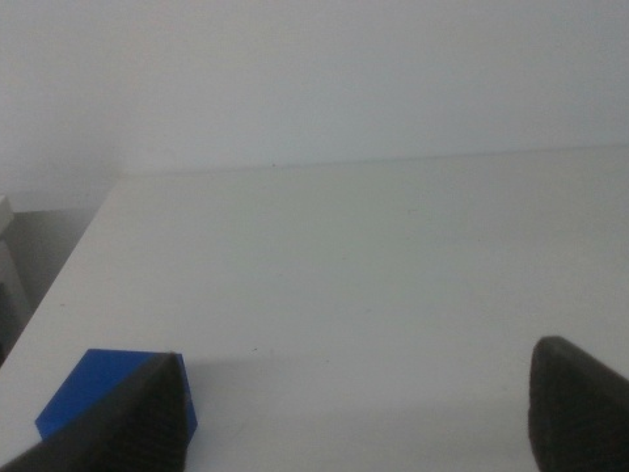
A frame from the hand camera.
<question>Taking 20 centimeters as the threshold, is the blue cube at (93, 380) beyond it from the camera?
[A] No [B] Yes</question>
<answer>[B]</answer>
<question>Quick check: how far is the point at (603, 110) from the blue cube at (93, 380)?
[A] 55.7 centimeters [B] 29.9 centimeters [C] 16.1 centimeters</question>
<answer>[A]</answer>
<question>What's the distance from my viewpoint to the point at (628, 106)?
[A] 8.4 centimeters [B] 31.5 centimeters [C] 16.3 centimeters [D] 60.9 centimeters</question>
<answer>[D]</answer>
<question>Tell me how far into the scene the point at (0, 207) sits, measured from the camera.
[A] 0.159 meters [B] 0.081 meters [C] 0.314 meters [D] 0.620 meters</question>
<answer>[D]</answer>
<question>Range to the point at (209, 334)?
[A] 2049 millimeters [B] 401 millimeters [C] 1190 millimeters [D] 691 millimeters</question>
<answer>[B]</answer>
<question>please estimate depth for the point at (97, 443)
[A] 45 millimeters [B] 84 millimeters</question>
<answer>[B]</answer>
